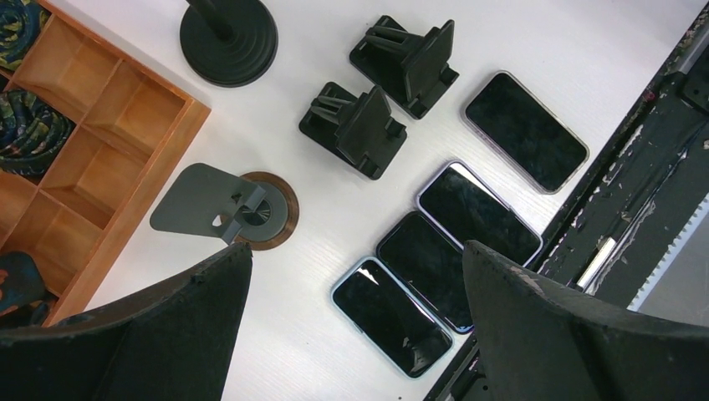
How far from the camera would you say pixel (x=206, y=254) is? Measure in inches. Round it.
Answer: 17 in
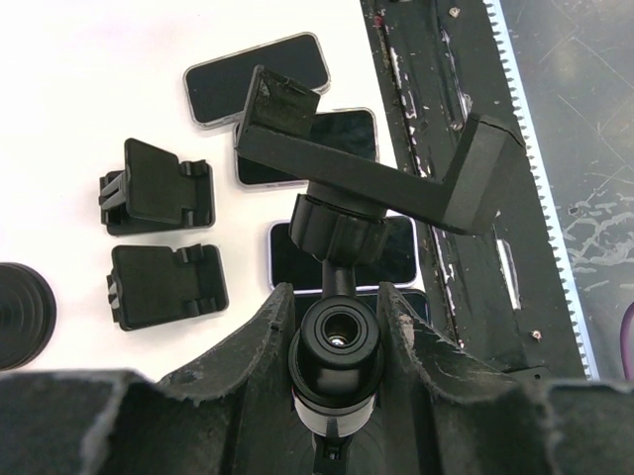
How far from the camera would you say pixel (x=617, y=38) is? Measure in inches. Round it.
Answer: 17 in
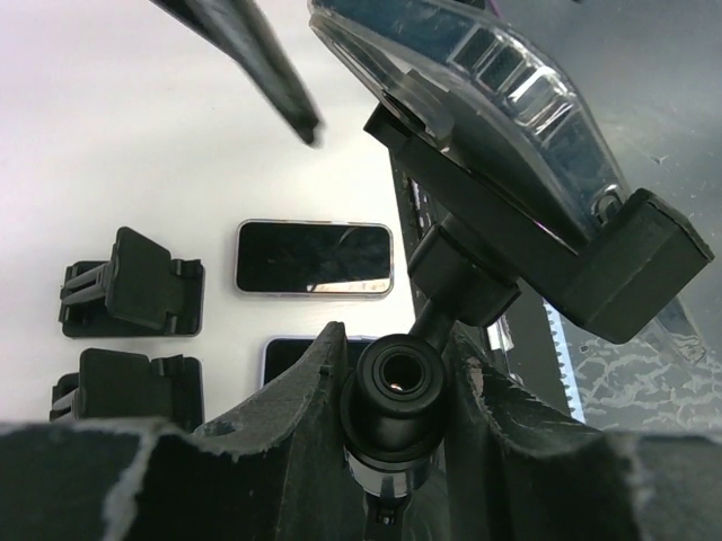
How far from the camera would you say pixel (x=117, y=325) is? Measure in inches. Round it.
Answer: 18 in
